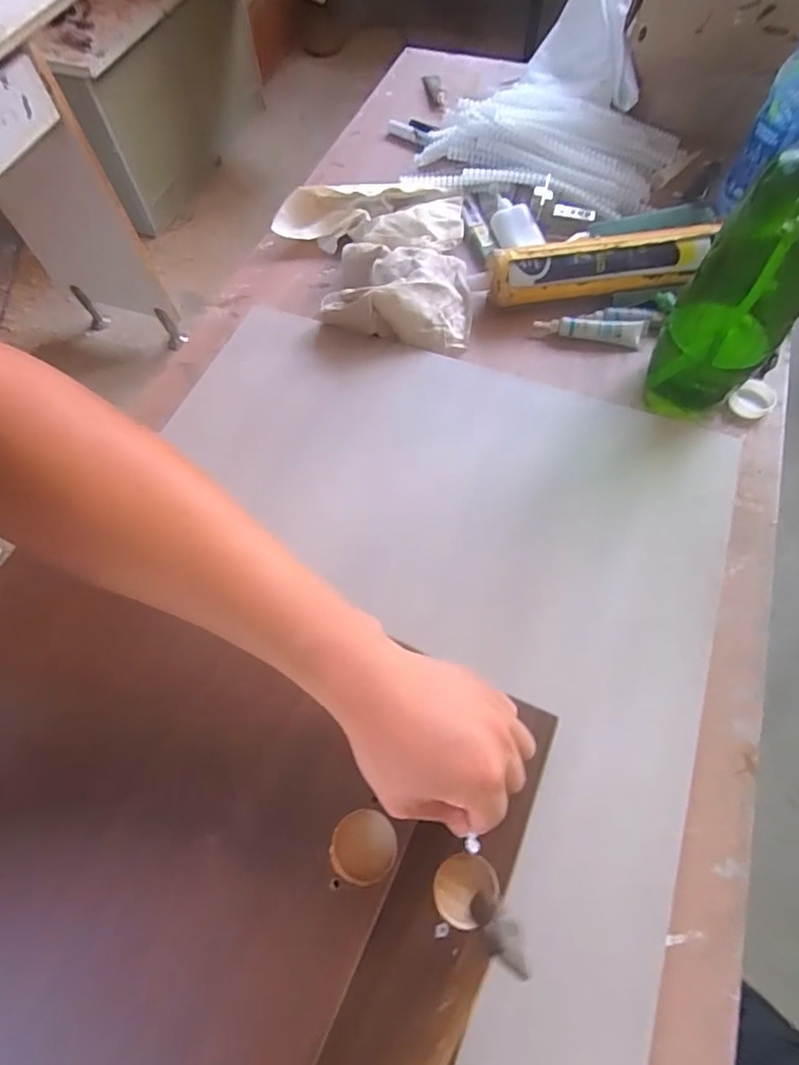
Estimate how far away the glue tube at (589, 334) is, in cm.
53.7
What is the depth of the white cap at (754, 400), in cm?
49.7
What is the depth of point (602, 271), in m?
0.525
